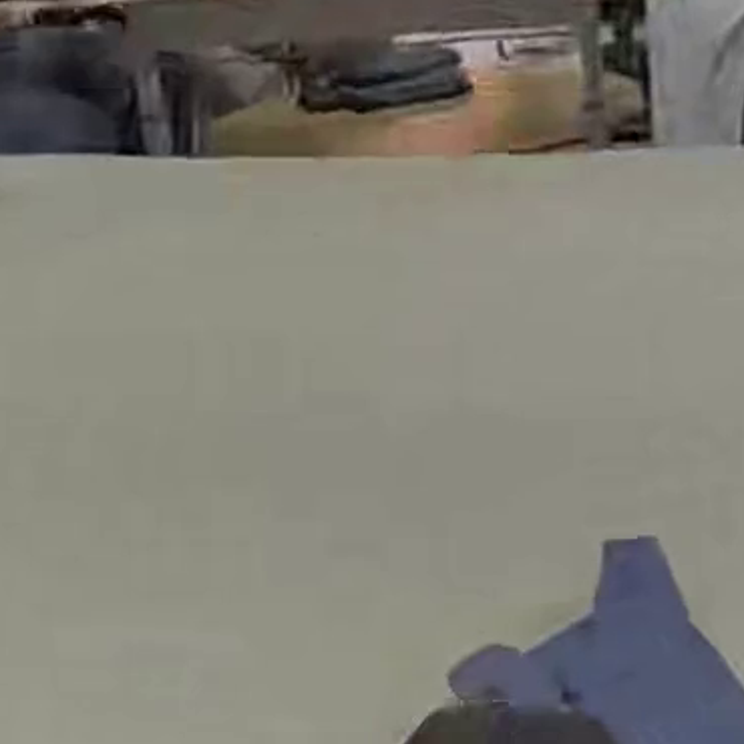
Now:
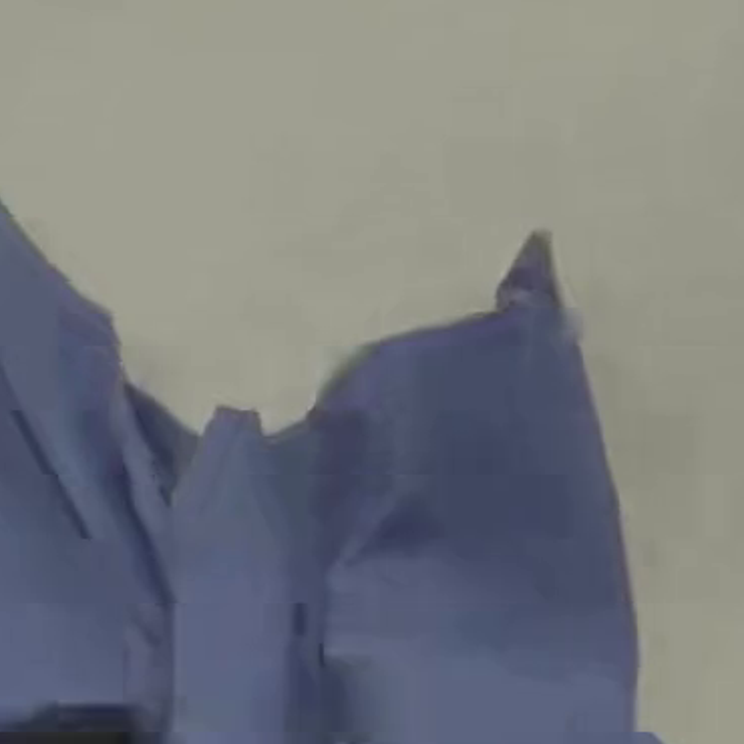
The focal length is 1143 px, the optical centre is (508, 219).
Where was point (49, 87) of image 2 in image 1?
[249, 340]
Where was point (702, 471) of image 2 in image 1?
out of view
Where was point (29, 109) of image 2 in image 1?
[233, 357]
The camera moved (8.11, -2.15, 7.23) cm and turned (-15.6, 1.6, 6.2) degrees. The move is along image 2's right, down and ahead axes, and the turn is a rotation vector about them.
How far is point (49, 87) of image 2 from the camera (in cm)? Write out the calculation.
In image 1: (249, 340)
Lens distortion: too large to triangulate
Depth by eye ≈ 61.7 cm
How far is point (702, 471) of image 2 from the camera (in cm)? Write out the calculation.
In image 1: out of view, so can't triangulate
Depth by eye ≈ 30.7 cm
